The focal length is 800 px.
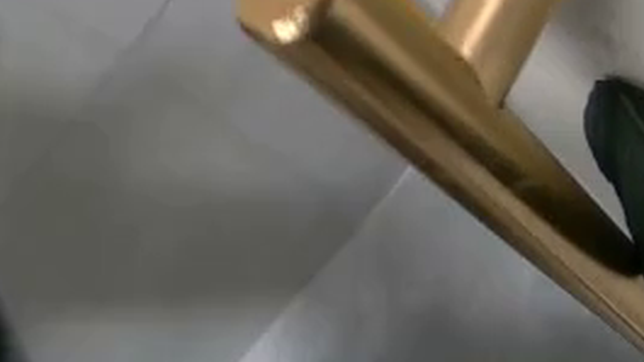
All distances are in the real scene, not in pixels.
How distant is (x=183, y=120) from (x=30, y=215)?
15.5 centimetres

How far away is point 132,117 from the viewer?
2.108 ft

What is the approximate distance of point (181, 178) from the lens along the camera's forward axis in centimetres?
71.1

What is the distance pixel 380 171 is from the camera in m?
0.831

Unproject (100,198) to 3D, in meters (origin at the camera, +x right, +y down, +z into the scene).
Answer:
(-0.194, 0.015, 0.683)

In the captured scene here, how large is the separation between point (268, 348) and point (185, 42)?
448mm

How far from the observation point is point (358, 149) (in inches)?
31.23

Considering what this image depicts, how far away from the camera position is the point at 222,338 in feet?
2.917

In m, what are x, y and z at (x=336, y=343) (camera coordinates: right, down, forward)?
(0.015, 0.187, 0.940)

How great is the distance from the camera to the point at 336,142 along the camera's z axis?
769 millimetres

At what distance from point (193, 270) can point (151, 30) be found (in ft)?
0.940

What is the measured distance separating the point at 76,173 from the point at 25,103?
0.087 meters

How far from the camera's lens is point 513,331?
2.656 ft

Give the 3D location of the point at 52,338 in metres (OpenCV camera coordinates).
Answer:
(-0.265, 0.155, 0.764)

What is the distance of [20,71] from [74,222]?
167 millimetres

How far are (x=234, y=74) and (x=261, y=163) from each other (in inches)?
4.34

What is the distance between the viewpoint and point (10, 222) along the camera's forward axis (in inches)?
25.89

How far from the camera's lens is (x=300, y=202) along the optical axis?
2.628ft
